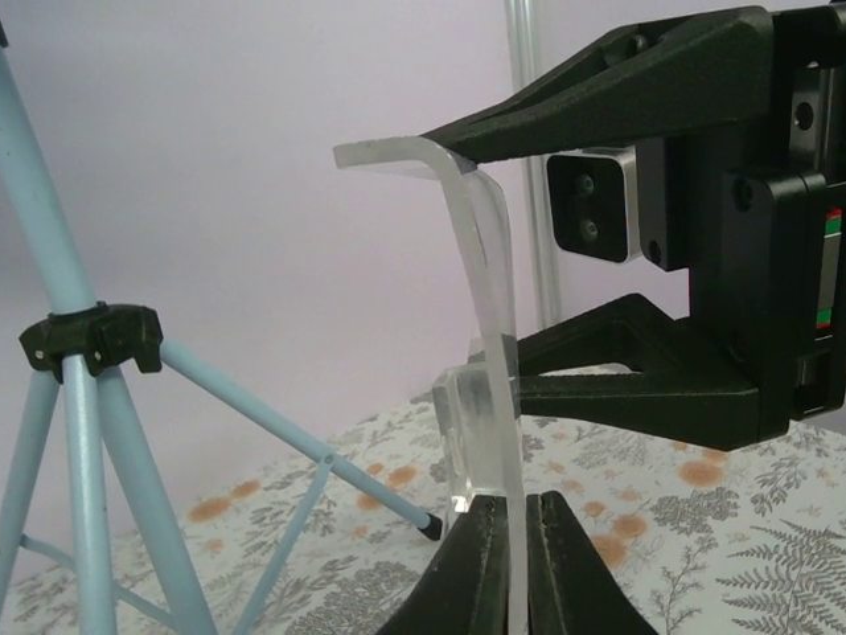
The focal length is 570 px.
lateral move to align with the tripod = 21 cm to the left
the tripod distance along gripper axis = 17 cm
